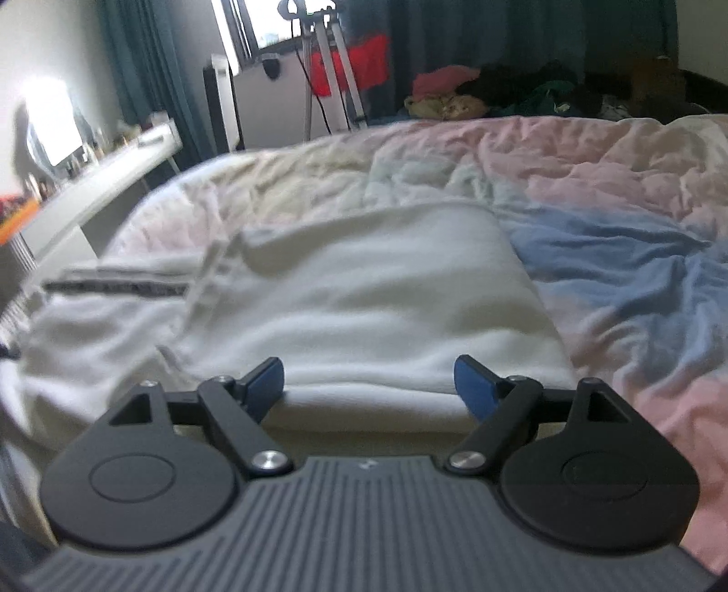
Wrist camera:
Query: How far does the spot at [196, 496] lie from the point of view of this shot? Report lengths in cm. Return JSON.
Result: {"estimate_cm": 4.3}
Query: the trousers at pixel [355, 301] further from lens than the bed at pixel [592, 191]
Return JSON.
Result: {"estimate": false}
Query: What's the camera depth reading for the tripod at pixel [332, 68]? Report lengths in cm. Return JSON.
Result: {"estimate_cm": 94.4}
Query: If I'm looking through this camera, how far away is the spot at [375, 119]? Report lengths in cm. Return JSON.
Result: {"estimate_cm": 135.8}
